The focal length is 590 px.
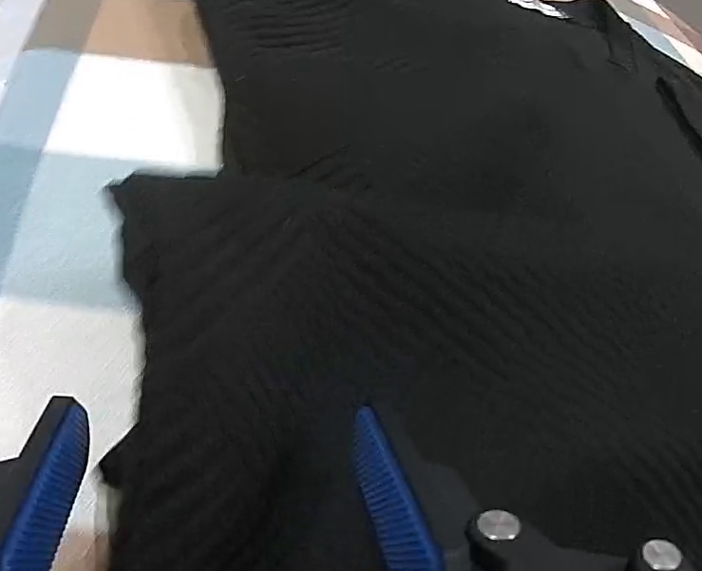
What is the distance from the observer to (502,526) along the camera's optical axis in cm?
7.9

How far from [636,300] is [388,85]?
15.0 cm

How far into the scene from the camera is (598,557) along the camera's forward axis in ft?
0.254

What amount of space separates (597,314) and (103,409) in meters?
0.190

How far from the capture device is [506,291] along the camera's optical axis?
21.3 cm

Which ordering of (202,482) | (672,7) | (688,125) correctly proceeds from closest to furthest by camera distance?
1. (202,482)
2. (688,125)
3. (672,7)

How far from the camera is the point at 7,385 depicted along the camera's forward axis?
0.146 m

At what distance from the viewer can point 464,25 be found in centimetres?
32.9

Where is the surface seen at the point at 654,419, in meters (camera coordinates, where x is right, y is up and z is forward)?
(0.123, -0.053, 0.206)

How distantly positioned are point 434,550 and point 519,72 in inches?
12.06

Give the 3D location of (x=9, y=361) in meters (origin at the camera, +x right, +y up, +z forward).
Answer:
(-0.099, -0.024, 0.150)

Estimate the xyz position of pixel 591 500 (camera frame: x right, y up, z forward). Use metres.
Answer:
(0.084, -0.071, 0.176)

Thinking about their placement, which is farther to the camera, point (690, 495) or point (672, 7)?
point (672, 7)

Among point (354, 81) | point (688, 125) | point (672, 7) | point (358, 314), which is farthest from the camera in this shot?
point (672, 7)

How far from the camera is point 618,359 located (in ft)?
0.712

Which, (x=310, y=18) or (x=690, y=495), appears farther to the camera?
(x=310, y=18)

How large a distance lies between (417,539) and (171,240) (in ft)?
0.397

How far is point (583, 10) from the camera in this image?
45.2cm

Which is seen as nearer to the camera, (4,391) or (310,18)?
(4,391)

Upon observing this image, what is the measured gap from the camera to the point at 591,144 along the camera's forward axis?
0.310m

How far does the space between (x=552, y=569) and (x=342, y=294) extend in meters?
0.121

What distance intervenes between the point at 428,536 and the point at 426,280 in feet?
0.415

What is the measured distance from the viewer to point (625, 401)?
205 mm
